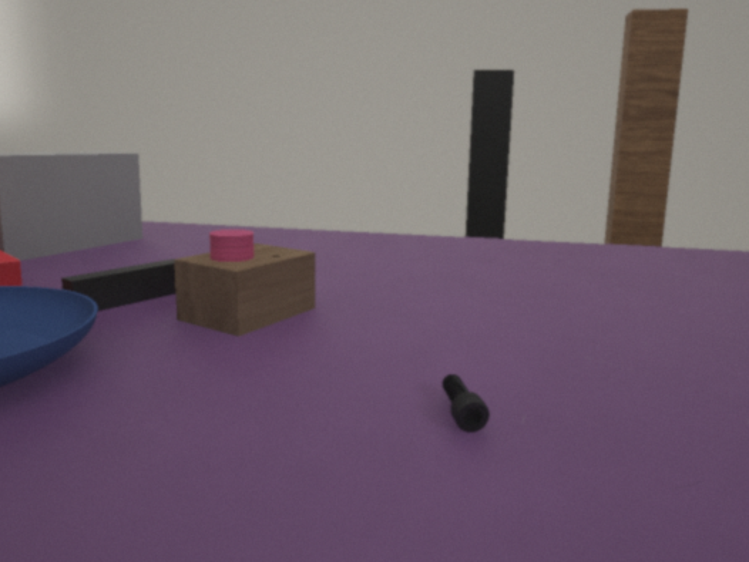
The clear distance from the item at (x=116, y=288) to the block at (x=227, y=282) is 0.044m.
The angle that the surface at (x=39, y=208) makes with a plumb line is 0°.
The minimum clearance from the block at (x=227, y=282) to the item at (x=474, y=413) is 0.117m.
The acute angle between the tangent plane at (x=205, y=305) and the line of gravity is 0°.
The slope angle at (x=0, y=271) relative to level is 89°.
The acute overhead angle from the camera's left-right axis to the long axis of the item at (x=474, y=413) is 83°.
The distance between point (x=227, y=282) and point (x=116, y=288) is 0.088m.
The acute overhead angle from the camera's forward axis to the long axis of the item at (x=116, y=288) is 37°.
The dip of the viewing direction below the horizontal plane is 14°.
